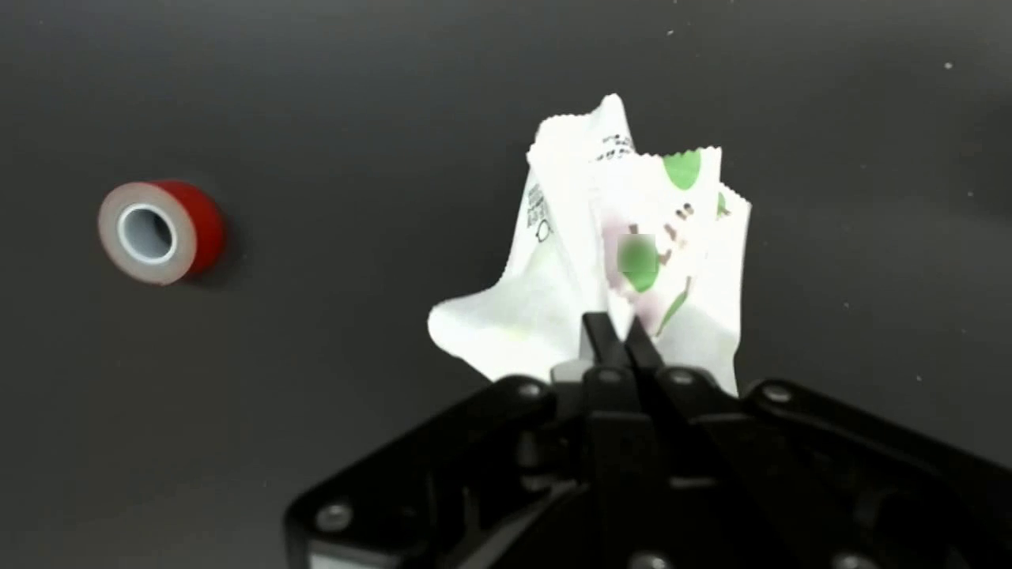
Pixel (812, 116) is 0 cm above the table.
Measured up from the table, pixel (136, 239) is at 2 cm.
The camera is 29 cm above the table.
